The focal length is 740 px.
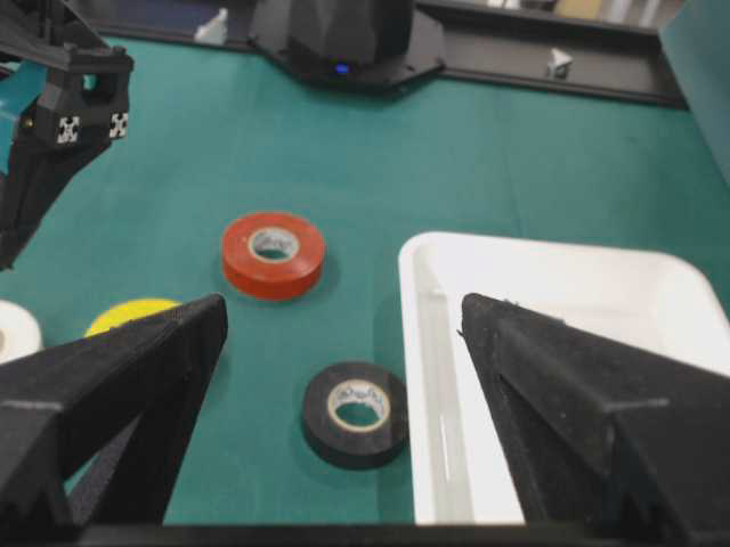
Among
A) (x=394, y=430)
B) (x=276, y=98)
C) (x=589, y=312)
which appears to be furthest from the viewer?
(x=276, y=98)

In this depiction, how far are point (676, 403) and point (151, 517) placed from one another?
80 mm

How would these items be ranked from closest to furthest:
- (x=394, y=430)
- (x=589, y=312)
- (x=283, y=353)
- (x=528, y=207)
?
(x=394, y=430) → (x=283, y=353) → (x=589, y=312) → (x=528, y=207)

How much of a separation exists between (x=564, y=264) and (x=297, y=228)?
0.192m

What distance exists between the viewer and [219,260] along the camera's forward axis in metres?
0.528

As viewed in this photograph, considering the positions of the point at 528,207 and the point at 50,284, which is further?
the point at 528,207

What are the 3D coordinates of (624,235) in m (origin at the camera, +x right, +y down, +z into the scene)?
(0.219, -0.039, 0.612)

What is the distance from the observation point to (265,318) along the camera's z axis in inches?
19.42

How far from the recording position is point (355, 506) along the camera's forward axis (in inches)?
15.91

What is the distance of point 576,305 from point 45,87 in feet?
1.244

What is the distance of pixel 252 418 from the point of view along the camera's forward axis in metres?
0.436

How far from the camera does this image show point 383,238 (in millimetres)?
568

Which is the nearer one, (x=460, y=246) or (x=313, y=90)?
(x=460, y=246)

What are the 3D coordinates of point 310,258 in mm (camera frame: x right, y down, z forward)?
(-34, -17, 514)

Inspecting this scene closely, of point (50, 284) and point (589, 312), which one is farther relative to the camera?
point (589, 312)

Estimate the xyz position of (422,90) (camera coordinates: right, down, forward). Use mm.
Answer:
(63, -193, 740)

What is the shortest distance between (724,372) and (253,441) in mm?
300

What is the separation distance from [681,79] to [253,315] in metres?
0.561

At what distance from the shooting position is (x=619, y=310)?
0.540m

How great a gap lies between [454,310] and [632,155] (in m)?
0.300

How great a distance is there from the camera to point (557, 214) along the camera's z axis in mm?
619

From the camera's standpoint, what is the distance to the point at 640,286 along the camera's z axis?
20.99 inches

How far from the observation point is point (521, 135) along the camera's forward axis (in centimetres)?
70.4
